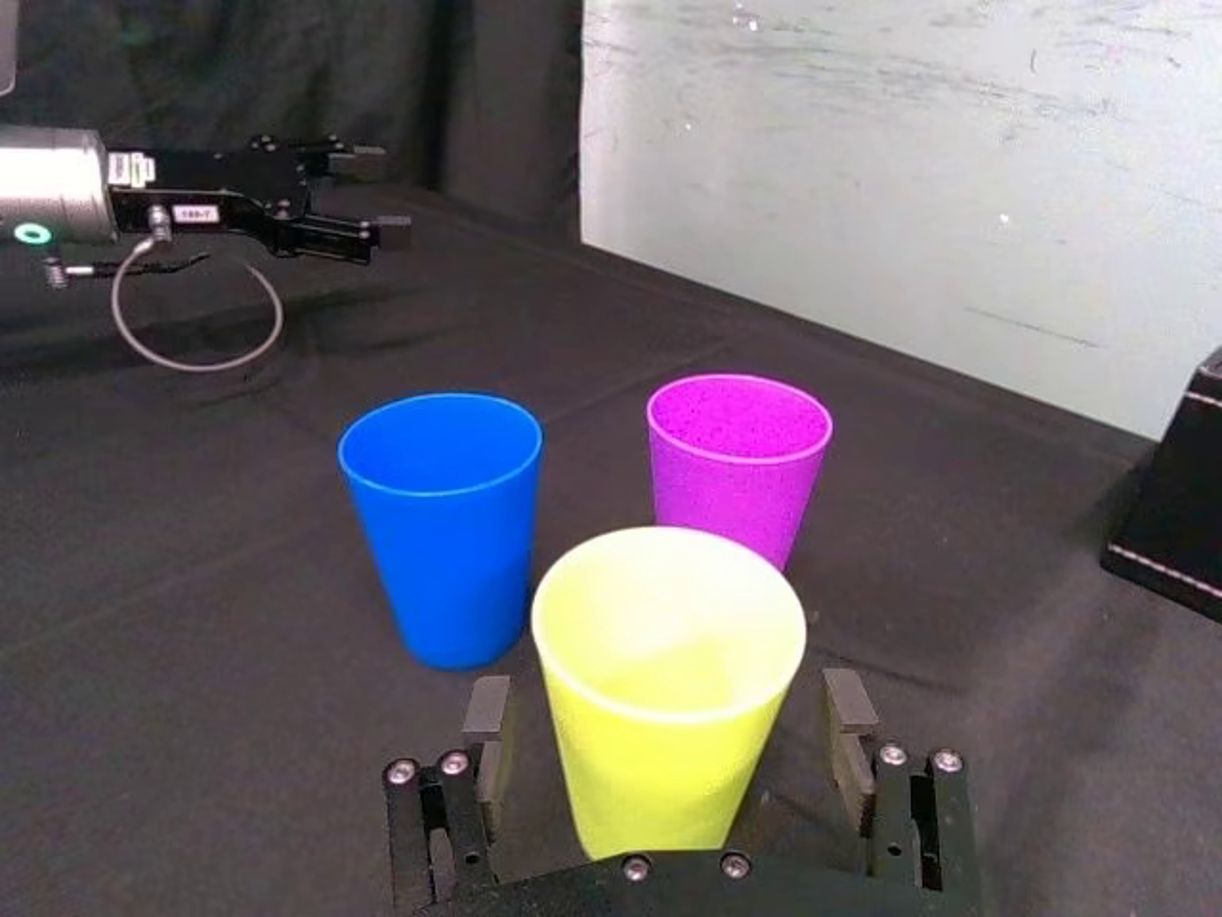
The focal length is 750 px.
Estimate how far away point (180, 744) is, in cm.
23.4
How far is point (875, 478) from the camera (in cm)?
38.0
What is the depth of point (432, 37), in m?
0.847
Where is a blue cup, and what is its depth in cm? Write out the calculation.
Location: (440, 467)
Edges: (441, 394), (441, 667)
Span in the image = 667 − 394 = 273 px
Physical span ≈ 9.5 cm
Distance = focal length × physical span / span in the image = 750 × 9.5 / 273 = 26.1 cm
